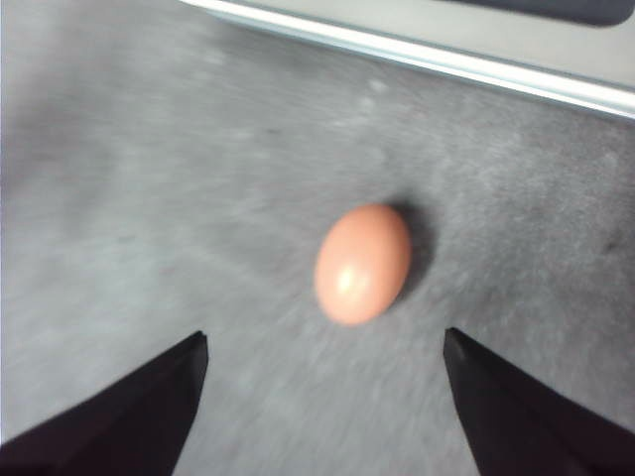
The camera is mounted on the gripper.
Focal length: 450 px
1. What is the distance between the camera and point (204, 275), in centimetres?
27.6 cm.
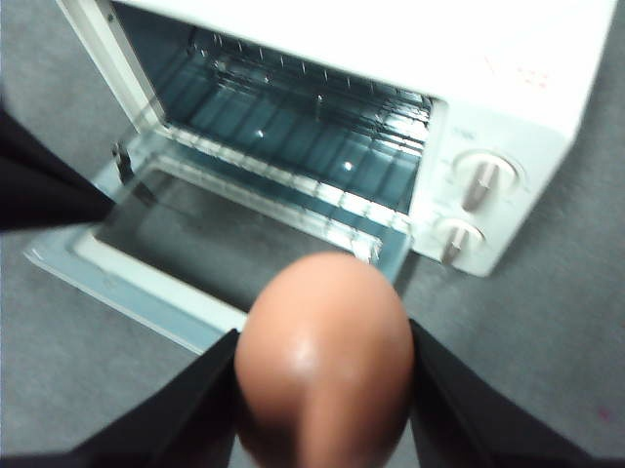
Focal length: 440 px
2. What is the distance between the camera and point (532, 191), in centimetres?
25.9 cm.
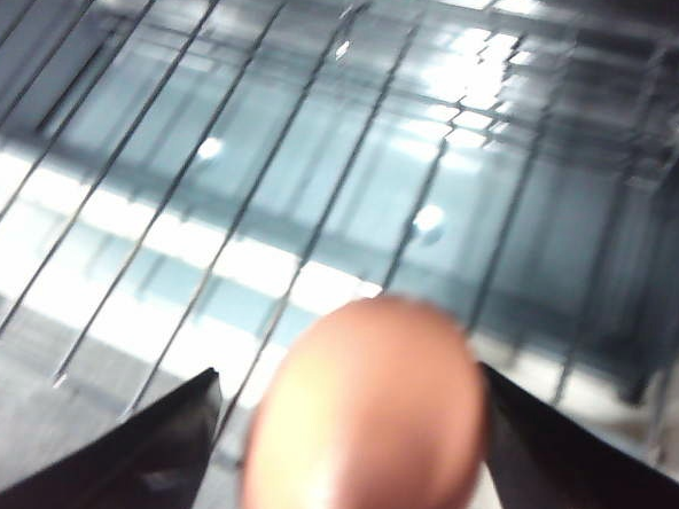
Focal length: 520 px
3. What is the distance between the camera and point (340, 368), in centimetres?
9.3 cm.
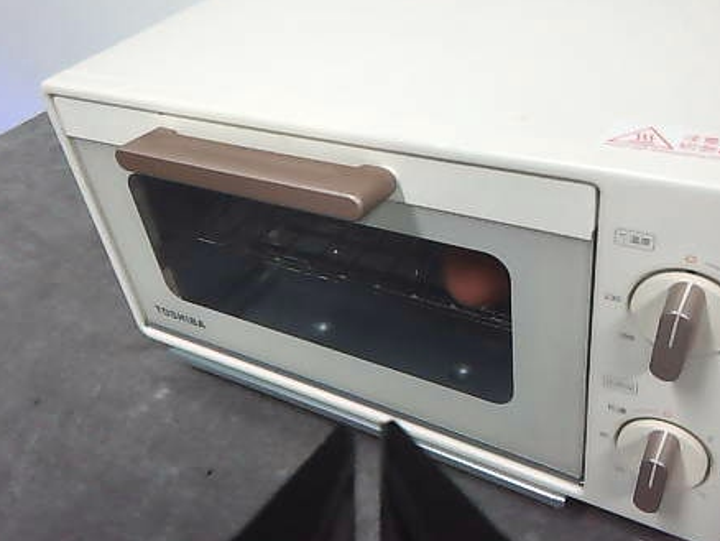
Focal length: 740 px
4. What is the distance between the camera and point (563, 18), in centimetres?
36.4 cm.
